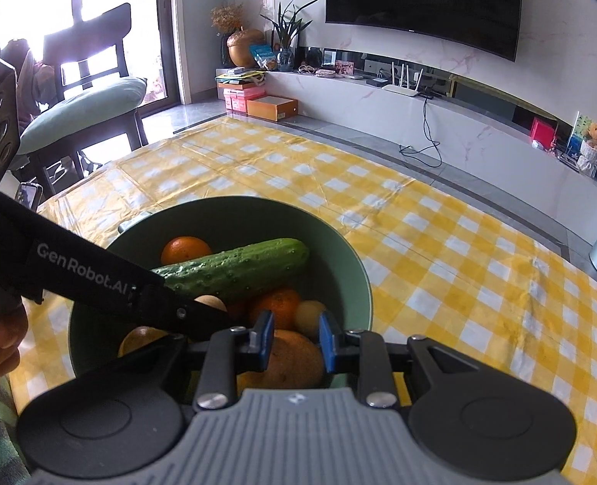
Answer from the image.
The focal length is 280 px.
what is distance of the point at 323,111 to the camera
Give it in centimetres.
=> About 177 centimetres.
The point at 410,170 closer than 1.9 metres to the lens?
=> Yes.
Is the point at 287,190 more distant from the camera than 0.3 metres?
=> Yes.
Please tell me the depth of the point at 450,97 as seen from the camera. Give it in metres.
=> About 1.41 metres.
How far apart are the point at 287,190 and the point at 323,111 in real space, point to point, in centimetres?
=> About 160 centimetres.
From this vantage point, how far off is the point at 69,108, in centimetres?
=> About 59 centimetres.
